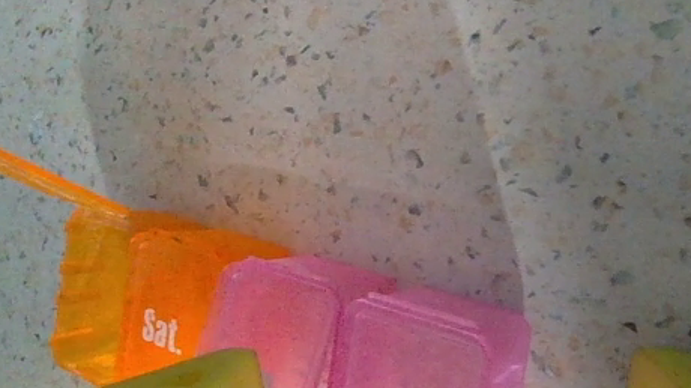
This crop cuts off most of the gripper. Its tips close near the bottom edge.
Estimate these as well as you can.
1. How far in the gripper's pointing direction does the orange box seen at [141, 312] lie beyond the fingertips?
2.8 centimetres along the approach axis.
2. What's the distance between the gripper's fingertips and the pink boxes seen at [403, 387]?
The gap is 0.7 centimetres.
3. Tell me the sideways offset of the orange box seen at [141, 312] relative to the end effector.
Roughly 6.4 centimetres to the left.
